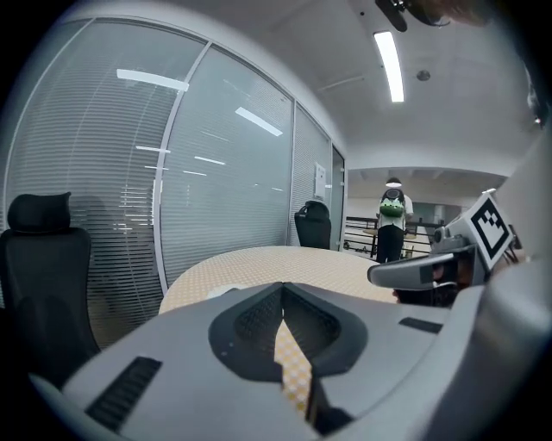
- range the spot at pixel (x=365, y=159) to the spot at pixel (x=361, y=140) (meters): 0.49
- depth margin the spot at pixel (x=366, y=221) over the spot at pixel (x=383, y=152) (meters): 0.71
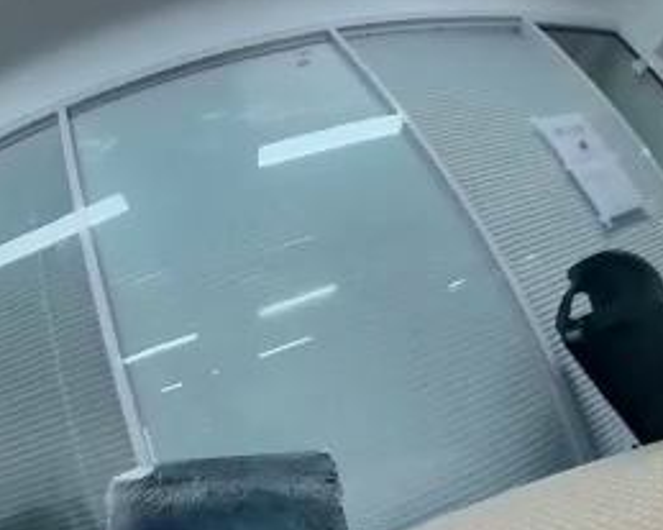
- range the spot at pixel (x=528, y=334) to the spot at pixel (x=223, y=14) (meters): 1.63
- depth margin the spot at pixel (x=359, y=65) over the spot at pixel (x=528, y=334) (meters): 0.38
